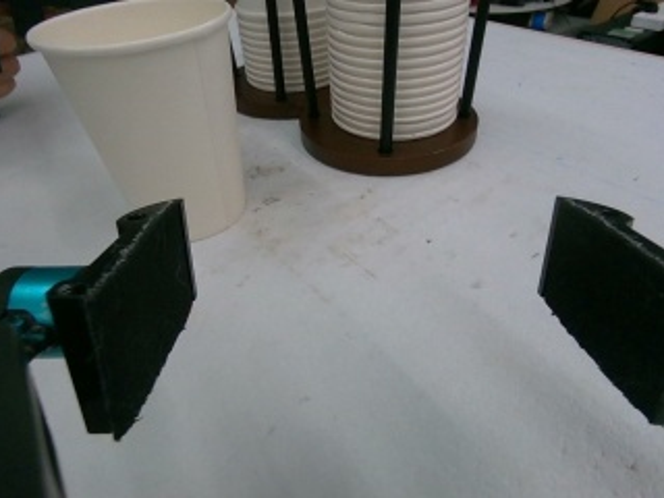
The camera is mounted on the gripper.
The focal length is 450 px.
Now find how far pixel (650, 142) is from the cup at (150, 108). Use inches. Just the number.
10.4

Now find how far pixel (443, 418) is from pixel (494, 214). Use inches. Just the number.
4.3

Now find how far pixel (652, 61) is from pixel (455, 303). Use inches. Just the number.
12.8

